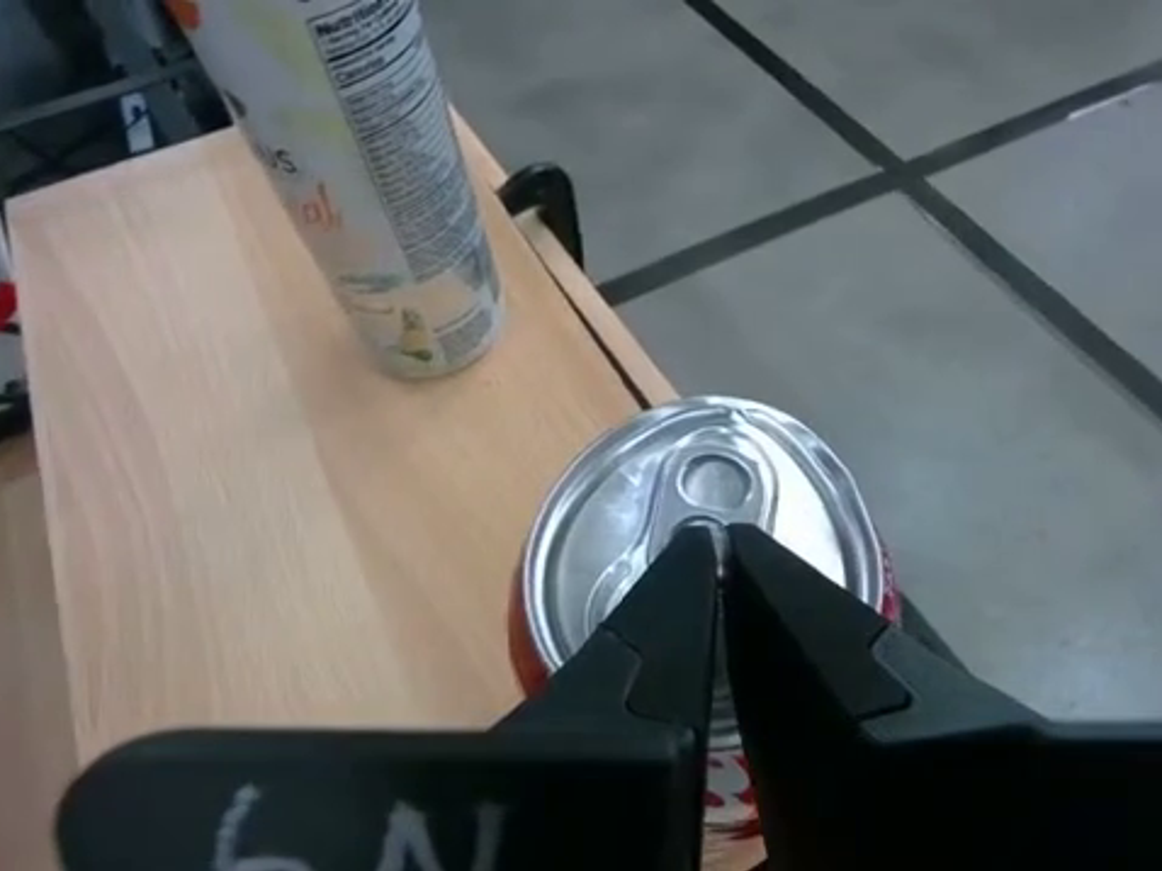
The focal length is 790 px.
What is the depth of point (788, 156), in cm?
188.1
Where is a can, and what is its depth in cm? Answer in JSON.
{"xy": [317, 64], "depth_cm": 18.7}
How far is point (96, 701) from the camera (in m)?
0.228
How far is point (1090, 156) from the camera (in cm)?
185.0
